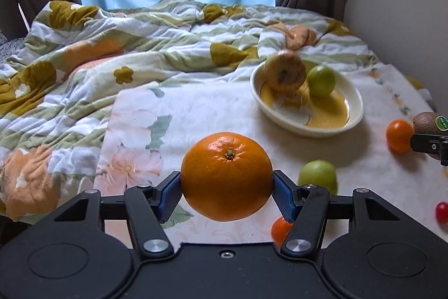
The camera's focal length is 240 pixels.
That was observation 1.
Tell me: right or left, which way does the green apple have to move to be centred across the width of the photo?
left
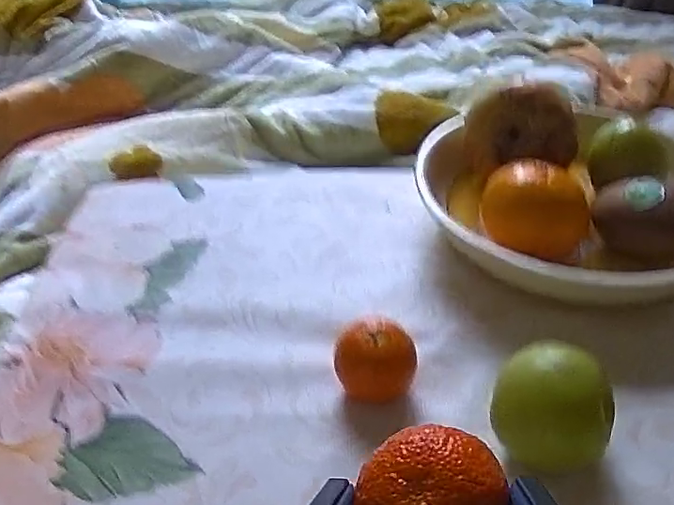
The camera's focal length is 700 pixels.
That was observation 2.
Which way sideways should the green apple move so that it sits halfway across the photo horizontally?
left
